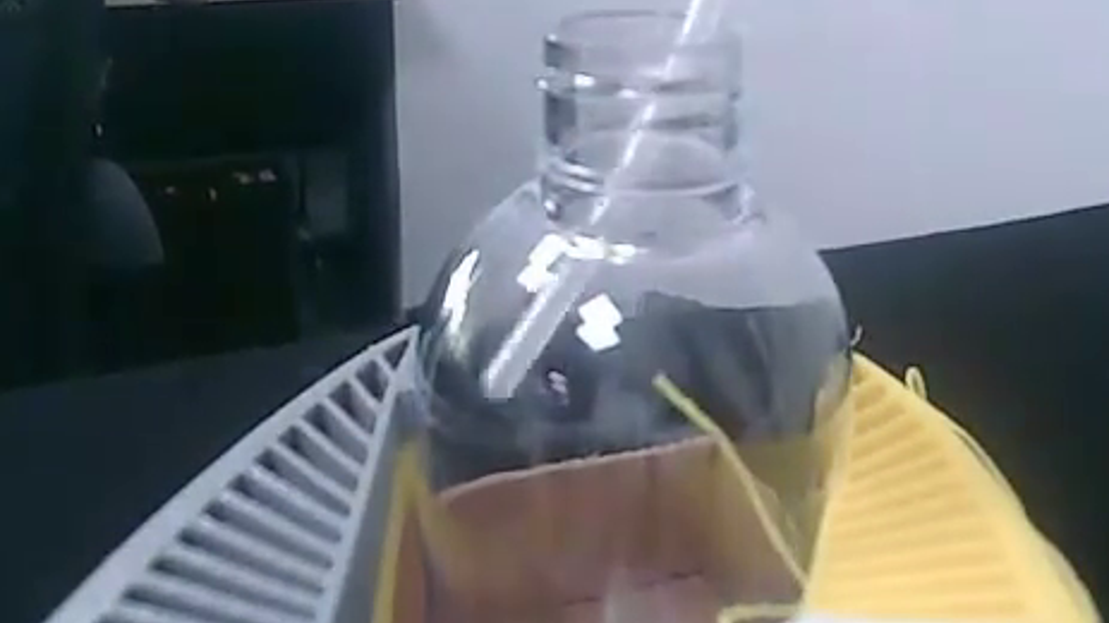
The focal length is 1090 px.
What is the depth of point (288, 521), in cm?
9.5
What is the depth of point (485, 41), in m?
1.767
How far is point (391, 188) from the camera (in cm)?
182.8
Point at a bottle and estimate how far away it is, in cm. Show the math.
Pixel: (621, 478)
Opposite edges: (417, 377), (846, 377)
Size in pixels = 846 - 417 = 429 px
True size ≈ 4.4 cm
Distance from the camera = focal length * true size / size in pixels = 1090 * 4.4 / 429 = 11.2 cm
